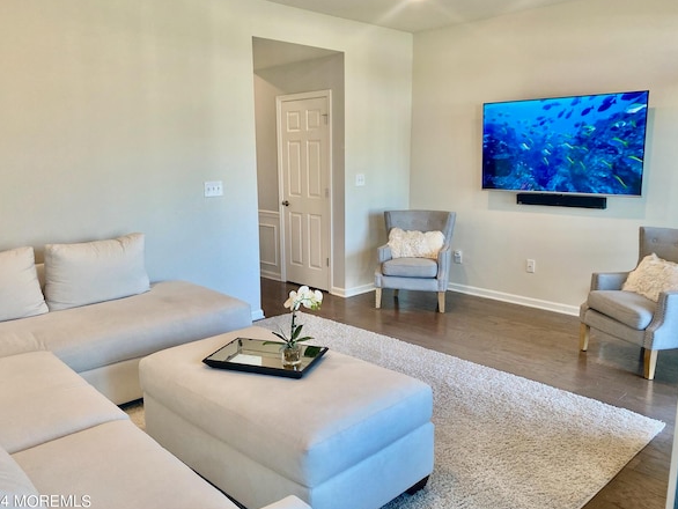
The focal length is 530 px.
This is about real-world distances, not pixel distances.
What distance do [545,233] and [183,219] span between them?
10.3 ft

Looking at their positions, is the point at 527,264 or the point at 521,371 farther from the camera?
the point at 527,264

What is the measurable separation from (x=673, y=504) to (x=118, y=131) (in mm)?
3608

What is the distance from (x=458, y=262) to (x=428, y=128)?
142cm

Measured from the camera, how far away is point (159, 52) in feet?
12.2

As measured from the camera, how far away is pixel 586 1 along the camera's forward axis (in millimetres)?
4321

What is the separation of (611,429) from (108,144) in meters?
3.47

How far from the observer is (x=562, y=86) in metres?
4.56

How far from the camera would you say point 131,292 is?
3405 mm

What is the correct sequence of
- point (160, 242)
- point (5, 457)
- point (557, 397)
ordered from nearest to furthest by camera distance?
point (5, 457), point (557, 397), point (160, 242)

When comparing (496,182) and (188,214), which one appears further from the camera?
(496,182)

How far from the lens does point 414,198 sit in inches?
227

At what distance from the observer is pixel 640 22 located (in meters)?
4.08

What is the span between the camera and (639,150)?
406 centimetres

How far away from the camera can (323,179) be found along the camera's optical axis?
542 cm

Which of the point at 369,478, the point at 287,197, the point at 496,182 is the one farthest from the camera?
the point at 287,197

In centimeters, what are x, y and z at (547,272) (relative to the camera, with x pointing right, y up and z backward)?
(189, -16, -485)

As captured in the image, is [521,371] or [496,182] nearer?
[521,371]

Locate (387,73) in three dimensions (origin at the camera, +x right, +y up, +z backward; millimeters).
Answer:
(483, 1824, -5363)

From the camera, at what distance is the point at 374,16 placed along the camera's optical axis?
481 cm

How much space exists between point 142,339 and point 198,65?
213 centimetres

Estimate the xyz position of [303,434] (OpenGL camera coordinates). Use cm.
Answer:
(-12, -60, -177)

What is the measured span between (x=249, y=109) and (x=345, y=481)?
3.20 meters
